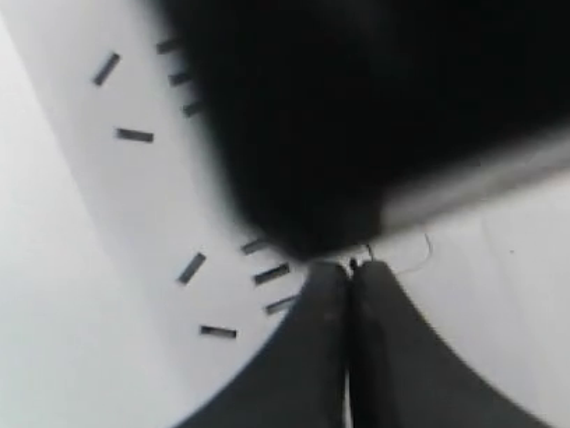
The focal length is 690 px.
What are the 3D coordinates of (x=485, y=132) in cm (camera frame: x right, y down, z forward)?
(4.3, -1.8, 14.5)

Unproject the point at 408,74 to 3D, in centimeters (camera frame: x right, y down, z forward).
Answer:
(2.6, -2.9, 14.2)

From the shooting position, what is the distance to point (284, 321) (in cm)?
9.7

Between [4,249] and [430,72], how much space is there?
10.6 centimetres

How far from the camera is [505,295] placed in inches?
6.03

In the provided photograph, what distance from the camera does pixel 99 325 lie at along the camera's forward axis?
168mm

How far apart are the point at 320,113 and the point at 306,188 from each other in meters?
0.017

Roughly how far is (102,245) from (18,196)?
2.3cm

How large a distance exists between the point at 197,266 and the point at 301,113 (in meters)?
0.042

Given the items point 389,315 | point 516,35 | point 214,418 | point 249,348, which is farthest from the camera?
point 249,348

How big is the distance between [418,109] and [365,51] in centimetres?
1.7

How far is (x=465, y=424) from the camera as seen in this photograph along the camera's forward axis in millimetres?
69

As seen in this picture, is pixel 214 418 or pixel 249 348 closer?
pixel 214 418

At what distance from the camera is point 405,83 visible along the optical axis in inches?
5.61

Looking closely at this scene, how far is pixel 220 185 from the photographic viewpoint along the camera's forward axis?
0.152 meters

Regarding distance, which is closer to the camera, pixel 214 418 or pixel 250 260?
pixel 214 418

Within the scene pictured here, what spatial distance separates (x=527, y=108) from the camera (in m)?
0.143

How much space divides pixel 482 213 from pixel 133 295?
8.2 cm

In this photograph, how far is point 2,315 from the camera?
0.562ft

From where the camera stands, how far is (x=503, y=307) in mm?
154

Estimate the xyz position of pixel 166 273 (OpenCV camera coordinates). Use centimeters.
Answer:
(-2.7, 1.3, 16.1)

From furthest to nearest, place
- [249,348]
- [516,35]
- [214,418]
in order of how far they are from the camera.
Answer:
[249,348], [516,35], [214,418]

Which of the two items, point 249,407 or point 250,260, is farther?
point 250,260
